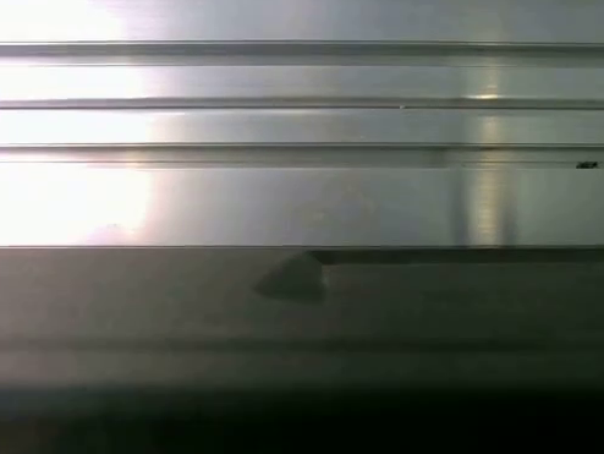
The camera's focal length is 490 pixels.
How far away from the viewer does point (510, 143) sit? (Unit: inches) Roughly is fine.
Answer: 8 inches
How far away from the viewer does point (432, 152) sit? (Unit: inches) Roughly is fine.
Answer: 8 inches
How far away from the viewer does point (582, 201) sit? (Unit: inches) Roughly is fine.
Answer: 8 inches
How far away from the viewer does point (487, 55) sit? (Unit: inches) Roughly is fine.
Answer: 8 inches
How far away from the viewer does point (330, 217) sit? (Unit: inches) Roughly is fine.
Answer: 8 inches
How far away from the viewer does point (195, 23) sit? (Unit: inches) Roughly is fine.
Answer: 8 inches
